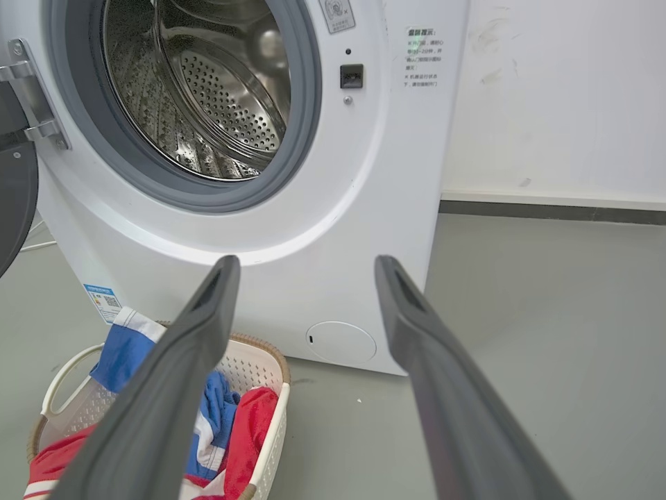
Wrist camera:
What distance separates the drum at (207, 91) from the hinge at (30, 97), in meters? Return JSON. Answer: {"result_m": 0.393}
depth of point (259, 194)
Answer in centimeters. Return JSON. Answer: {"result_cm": 43.7}
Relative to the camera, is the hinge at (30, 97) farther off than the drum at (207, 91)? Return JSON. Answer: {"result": false}
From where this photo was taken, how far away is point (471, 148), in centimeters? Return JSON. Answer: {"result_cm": 93.0}
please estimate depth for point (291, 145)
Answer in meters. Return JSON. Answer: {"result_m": 0.392}
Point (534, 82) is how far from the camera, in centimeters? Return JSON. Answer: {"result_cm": 81.7}
